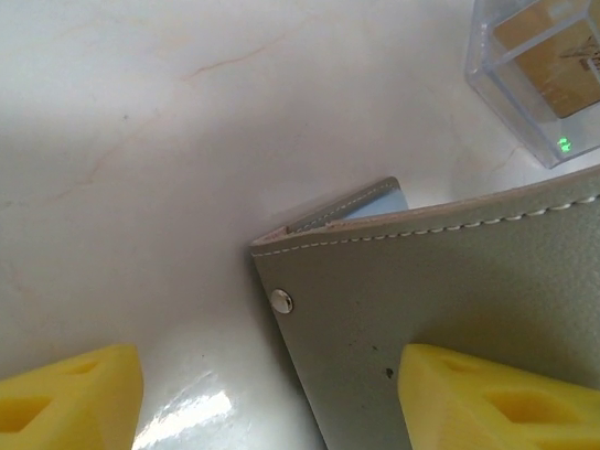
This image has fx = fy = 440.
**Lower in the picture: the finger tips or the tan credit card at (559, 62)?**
The finger tips

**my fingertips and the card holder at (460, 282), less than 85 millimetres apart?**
Yes

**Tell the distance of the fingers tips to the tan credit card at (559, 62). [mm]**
Roughly 222 millimetres

